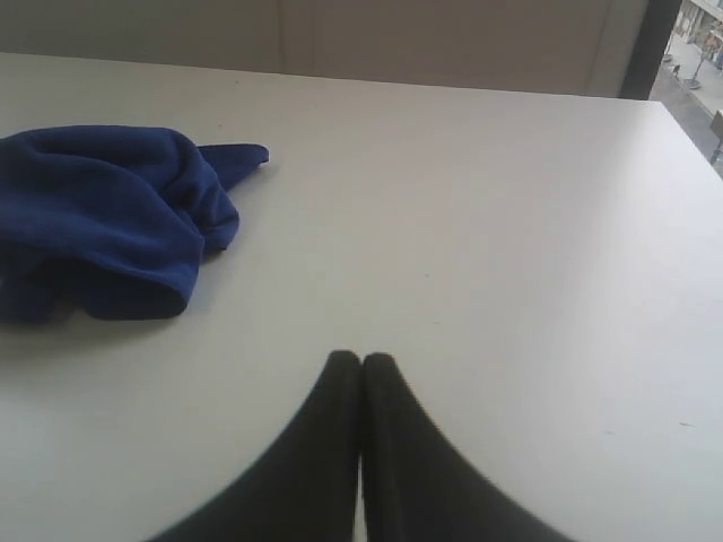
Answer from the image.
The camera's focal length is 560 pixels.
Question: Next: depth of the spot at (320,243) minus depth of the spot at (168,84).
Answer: That's about -27.6 centimetres.

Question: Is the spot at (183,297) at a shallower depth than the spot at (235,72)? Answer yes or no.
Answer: Yes.

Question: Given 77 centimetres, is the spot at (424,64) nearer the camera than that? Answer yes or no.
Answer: No.

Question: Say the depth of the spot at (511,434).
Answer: Around 29.4 centimetres.

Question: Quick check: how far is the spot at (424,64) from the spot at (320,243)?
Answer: ~69.8 centimetres

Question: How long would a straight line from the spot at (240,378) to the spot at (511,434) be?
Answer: Around 15.2 centimetres.

